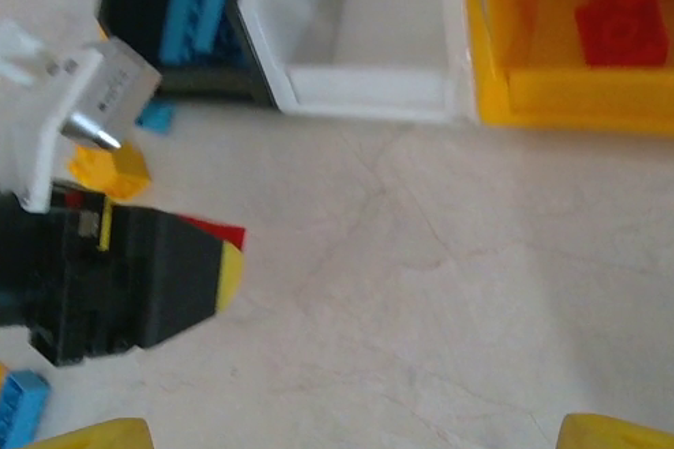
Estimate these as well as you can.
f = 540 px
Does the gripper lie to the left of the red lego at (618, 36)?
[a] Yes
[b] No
[a] Yes
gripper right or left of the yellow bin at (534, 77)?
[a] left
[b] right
[a] left
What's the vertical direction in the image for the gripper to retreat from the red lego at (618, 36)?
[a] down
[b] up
[a] down
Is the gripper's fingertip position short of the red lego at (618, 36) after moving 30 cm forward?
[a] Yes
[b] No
[b] No
